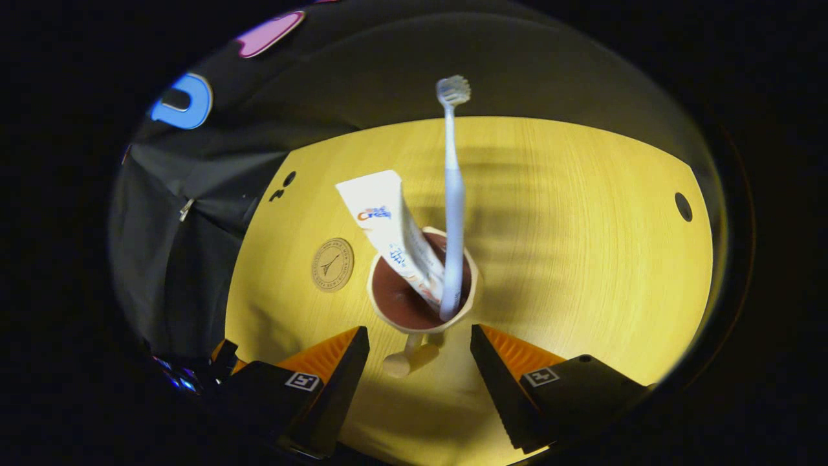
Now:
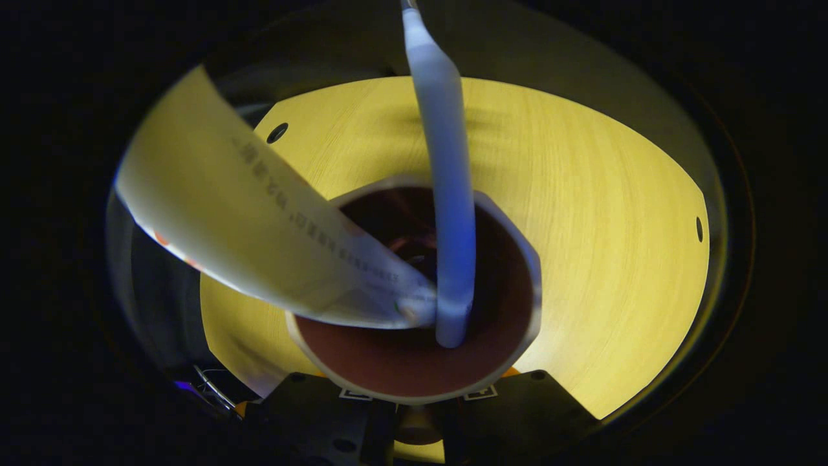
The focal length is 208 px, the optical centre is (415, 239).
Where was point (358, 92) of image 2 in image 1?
[335, 149]
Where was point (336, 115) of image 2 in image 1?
[320, 168]
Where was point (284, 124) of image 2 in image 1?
[293, 172]
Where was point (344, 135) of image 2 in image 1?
[321, 183]
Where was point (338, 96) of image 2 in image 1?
[324, 152]
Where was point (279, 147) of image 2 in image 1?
[288, 190]
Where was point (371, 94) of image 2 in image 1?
[341, 151]
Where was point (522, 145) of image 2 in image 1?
[419, 174]
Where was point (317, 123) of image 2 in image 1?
[310, 174]
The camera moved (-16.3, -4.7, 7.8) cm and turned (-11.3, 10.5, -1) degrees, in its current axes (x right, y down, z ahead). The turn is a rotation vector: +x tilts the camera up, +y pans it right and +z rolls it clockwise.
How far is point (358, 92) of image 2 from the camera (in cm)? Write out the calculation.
In image 1: (335, 149)
Lens distortion: too large to triangulate
Depth ≈ 25.1 cm
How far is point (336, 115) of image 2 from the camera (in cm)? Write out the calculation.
In image 1: (320, 168)
Lens distortion: too large to triangulate
Depth ≈ 25.0 cm
